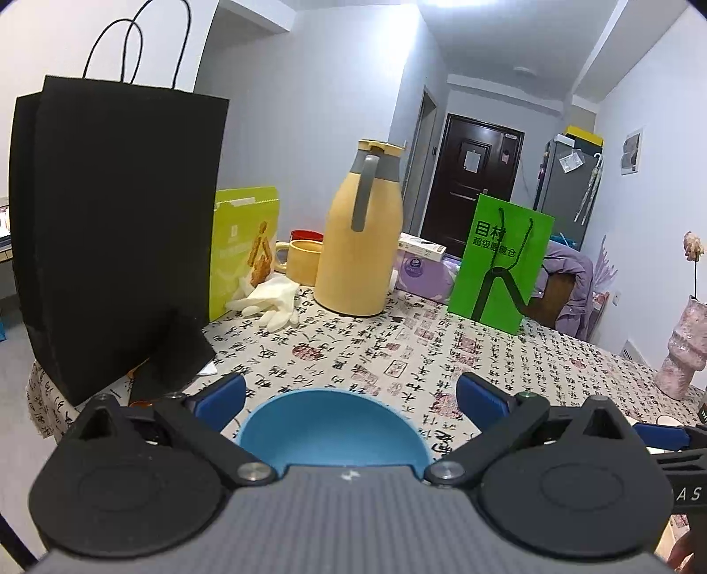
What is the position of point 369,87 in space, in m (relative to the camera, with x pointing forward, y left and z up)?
(2.570, -0.161, 1.863)

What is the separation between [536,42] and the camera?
210.5 centimetres

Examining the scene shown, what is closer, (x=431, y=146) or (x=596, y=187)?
(x=596, y=187)

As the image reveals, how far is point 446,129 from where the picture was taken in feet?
14.352

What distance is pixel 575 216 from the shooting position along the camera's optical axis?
2550 mm

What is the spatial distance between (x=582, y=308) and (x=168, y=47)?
304.9 centimetres

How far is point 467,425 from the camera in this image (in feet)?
1.221

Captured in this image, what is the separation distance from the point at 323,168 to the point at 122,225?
2.919 m

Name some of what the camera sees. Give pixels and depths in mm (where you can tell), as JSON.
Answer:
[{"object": "yellow-green box", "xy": [245, 247], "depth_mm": 522}, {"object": "yellow thermos", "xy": [360, 239], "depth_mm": 546}, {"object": "mug", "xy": [303, 261], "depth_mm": 678}, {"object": "tall black paper bag", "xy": [115, 230], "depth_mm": 262}, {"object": "green bag", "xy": [499, 270], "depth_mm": 650}, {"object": "pink vase", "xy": [681, 353]}]

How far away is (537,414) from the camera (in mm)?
80

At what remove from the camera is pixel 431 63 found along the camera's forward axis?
3.020 meters

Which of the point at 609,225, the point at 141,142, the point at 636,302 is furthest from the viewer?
the point at 609,225

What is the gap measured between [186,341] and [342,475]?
0.375m

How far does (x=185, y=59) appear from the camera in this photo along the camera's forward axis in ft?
6.171

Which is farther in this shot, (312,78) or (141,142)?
(312,78)

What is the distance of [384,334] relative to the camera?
56.6 cm

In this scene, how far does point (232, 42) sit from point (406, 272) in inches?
157.71

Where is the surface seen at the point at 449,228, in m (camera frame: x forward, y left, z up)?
(4.775, -1.475, 0.991)
